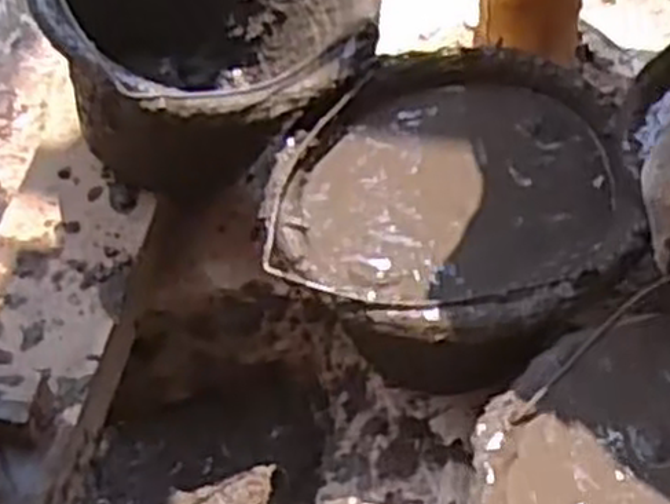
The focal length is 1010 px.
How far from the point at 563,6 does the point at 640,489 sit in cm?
47.4

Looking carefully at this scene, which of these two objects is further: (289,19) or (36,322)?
(289,19)

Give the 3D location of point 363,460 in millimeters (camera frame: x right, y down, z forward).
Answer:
(21, 151, 720)

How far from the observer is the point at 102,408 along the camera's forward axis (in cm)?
70.5

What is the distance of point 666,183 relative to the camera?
54.4 cm

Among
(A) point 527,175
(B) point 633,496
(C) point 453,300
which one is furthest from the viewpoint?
(A) point 527,175

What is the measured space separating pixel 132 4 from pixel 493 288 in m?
0.374

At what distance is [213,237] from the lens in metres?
0.838

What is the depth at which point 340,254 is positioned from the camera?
2.123ft

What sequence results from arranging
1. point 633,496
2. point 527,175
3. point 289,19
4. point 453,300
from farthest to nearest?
point 289,19
point 527,175
point 453,300
point 633,496

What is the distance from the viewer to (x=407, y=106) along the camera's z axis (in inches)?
29.08

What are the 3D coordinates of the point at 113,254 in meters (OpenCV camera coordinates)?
(-0.166, 0.002, 0.761)

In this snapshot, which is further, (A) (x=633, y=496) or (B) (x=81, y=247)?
(B) (x=81, y=247)

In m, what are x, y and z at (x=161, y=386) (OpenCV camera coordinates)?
(-0.146, 0.114, 0.843)

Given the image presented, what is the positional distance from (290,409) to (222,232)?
16.0cm

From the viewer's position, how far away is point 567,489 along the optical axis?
52.5cm

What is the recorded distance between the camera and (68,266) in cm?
75.3

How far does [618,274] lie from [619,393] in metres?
0.080

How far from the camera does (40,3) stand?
663 mm

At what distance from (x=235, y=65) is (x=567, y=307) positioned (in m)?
0.393

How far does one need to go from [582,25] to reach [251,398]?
495 mm

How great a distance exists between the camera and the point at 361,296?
608mm

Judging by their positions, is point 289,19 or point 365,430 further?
point 289,19
